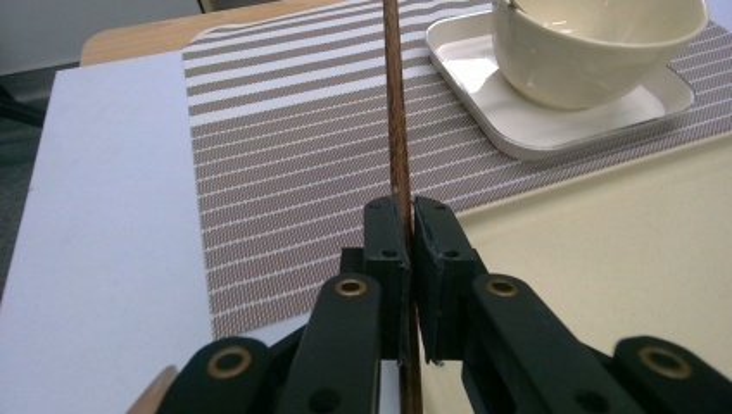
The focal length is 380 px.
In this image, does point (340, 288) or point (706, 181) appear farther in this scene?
point (706, 181)

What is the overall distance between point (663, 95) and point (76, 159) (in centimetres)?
40.1

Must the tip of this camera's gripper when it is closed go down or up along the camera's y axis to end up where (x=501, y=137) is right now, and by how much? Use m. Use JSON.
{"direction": "up", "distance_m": 0.050}

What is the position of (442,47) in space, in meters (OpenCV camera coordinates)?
(0.062, -0.130, 0.304)

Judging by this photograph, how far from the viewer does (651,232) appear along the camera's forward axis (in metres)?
0.204

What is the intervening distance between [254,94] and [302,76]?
3.9cm

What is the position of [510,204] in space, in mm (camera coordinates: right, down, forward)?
(78, -1, 203)

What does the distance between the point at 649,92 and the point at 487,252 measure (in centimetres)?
19.2

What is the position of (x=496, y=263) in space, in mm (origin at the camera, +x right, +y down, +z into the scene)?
(67, 29, 194)

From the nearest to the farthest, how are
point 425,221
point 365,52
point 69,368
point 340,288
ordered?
point 340,288
point 425,221
point 69,368
point 365,52

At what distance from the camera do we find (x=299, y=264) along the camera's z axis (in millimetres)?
197

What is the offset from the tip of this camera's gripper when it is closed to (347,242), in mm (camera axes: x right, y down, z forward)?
(-20, 12, 90)

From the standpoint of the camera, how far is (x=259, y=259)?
19.8 centimetres

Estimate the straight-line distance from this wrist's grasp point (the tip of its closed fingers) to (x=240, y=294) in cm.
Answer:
11.0

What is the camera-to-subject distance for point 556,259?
7.69 inches

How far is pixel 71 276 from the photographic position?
0.194 meters

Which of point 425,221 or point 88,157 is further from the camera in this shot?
point 88,157

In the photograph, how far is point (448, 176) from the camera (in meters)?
0.230

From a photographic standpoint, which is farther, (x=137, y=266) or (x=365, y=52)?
(x=365, y=52)

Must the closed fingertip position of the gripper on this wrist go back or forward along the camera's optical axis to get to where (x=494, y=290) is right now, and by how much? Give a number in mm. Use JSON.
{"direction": "back", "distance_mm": 47}

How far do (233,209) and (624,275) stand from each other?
21.3 cm

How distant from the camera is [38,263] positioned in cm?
19.9

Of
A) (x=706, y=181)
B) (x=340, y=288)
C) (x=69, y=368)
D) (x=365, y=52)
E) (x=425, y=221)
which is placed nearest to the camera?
(x=340, y=288)

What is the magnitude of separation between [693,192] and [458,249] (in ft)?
0.745

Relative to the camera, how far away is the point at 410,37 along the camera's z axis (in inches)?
12.49

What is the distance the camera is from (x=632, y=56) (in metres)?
0.197

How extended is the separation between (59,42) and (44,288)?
4.447ft
